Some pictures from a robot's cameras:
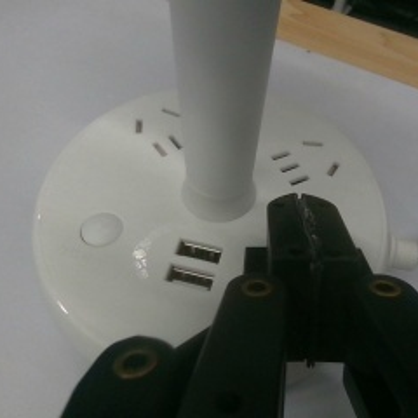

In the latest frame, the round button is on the left.
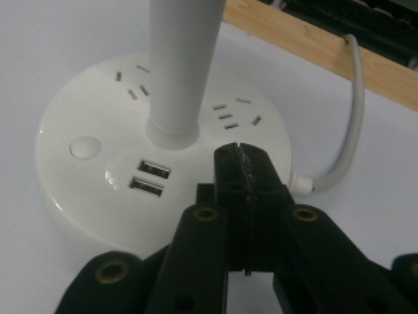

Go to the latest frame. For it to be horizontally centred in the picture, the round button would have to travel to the right.
